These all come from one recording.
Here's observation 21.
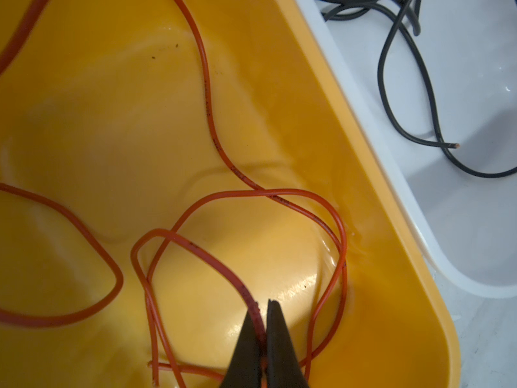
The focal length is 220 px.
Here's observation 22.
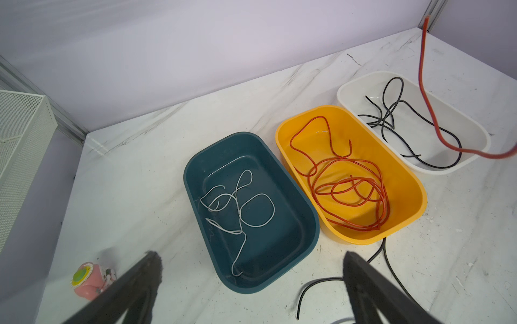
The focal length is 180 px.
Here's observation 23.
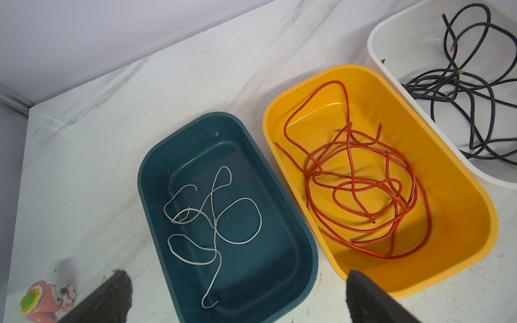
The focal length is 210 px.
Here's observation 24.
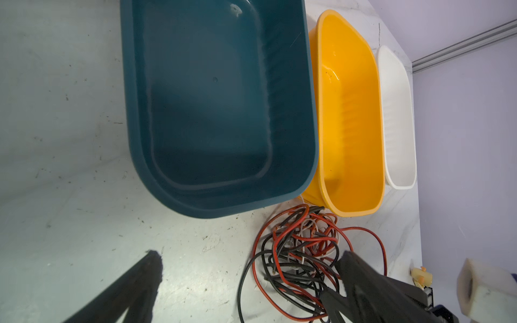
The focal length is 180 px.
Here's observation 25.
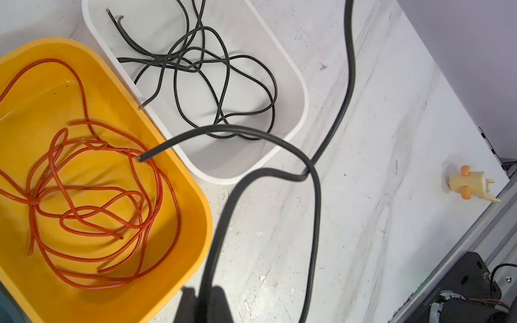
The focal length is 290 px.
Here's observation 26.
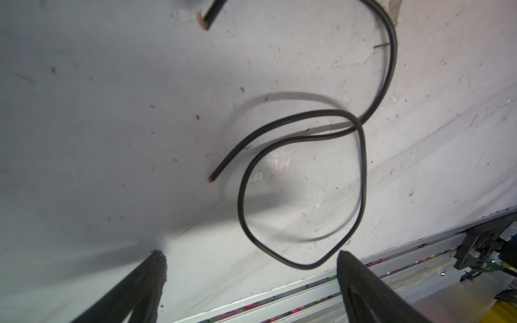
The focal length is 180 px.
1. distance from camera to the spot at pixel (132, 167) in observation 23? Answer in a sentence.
I'd estimate 36.4 centimetres.
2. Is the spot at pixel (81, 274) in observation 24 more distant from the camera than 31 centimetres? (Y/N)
N
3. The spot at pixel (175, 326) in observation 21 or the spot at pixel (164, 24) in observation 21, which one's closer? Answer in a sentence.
The nearer one is the spot at pixel (164, 24) in observation 21.
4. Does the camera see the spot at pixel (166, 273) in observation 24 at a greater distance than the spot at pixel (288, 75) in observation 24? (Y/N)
N
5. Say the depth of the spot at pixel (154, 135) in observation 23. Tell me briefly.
About 38.0 centimetres from the camera.
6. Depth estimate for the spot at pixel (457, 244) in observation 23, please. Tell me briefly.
Maybe 23.7 centimetres.
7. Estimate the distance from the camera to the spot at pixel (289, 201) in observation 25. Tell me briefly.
Maybe 38.0 centimetres.
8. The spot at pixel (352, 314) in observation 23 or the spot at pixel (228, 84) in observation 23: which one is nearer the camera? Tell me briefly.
the spot at pixel (352, 314) in observation 23
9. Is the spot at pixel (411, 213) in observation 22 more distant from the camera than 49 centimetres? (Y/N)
N
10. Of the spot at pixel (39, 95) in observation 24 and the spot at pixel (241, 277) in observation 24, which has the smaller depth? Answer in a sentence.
The spot at pixel (39, 95) in observation 24 sits closer.
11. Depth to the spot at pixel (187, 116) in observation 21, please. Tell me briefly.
Depth: 13.1 centimetres.
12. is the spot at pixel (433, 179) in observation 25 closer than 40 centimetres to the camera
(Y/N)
N
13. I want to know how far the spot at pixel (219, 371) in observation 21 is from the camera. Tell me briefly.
Somewhere near 14.6 centimetres.
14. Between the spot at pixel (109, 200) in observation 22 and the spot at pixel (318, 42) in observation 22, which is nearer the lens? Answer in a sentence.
I'd say the spot at pixel (109, 200) in observation 22.
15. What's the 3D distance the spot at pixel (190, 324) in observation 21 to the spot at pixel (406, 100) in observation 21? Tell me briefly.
Around 20.1 centimetres, point to point.
